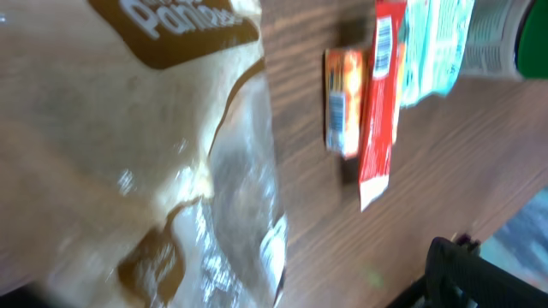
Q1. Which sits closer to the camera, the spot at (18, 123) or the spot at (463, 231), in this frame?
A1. spot at (18, 123)

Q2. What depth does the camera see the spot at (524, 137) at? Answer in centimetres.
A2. 39.9

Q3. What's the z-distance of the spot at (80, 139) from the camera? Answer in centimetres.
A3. 13.6

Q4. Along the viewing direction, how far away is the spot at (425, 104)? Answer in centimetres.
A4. 26.3

